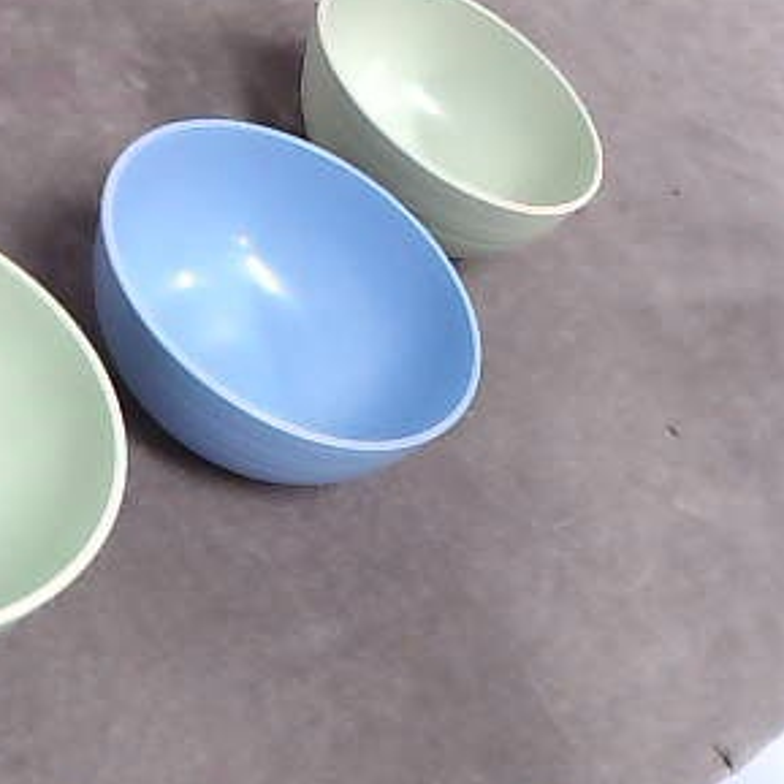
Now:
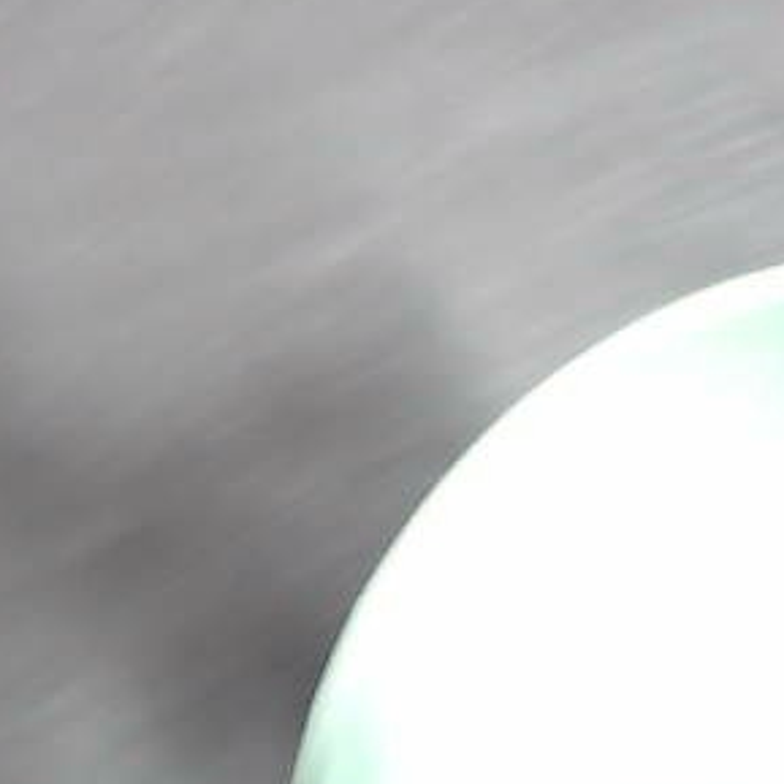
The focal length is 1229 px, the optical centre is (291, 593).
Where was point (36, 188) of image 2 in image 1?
out of view
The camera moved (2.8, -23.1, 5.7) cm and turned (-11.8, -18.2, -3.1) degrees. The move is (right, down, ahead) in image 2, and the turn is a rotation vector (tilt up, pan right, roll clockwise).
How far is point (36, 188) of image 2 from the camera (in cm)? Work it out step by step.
Same point in image 1: out of view, so can't triangulate
Estimated depth ≈ 37.1 cm
